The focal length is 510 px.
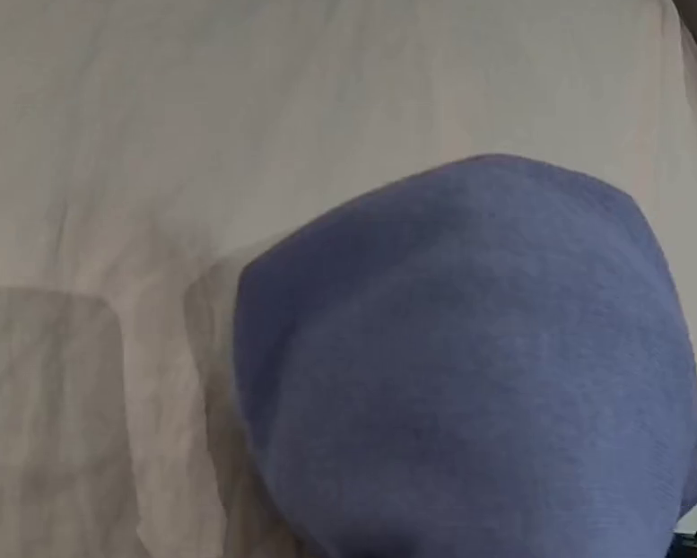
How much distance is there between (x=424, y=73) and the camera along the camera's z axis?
0.634ft

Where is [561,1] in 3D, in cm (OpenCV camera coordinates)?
(13.9, -21.6, 33.1)

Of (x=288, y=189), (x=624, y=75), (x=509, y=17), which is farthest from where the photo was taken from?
(x=624, y=75)

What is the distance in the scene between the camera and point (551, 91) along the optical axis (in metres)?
0.257

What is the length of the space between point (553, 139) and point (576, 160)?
20mm

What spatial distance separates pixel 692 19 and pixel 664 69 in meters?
0.569

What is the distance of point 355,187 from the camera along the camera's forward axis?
156mm

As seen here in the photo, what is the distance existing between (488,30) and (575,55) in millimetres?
104

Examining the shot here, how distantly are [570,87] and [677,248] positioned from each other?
5.33 inches

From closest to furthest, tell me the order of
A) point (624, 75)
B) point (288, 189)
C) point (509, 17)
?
point (288, 189)
point (509, 17)
point (624, 75)

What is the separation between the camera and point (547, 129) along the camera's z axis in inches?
9.30

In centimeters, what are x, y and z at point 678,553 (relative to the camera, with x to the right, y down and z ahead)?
(10.4, 8.8, 12.3)

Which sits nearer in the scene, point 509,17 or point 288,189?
point 288,189

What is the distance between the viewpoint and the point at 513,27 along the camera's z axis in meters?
0.257

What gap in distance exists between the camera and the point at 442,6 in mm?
219

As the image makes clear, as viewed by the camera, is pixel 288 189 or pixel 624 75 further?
pixel 624 75

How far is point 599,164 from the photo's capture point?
0.860ft

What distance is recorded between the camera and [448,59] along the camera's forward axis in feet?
0.678

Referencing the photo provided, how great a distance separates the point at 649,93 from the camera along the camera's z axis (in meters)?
0.387

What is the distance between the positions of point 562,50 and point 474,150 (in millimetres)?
160

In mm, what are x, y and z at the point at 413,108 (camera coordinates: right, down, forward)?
(20, -62, 183)

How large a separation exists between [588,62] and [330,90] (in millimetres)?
239
